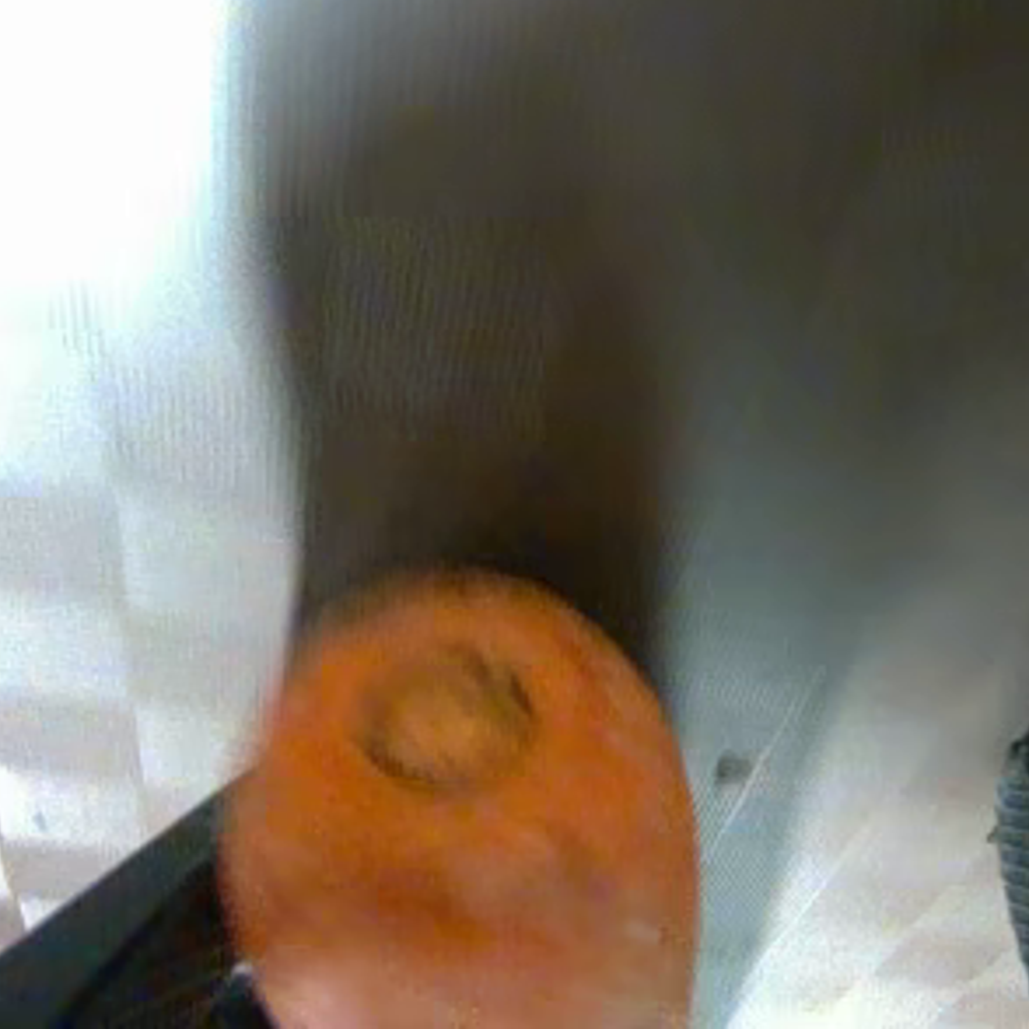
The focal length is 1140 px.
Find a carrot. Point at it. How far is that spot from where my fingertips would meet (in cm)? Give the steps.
Where the fingertips would meet: pixel (655, 803), depth ≈ 9.5 cm
Carrot: pixel (460, 831), depth ≈ 6.9 cm
Ahead = object depth - fingertip depth = 6.9 - 9.5 = -2.6 cm
Right of the fingertips ≈ -1.2 cm
Down from the fingertips ≈ -0.8 cm
Total distance = √(ahead² + right² + down²) = √((-2.6)² + (-1.2)² + (-0.8)²) = 3.0 cm
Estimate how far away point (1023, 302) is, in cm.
6.4
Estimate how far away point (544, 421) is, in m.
0.069
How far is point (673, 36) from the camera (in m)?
0.053
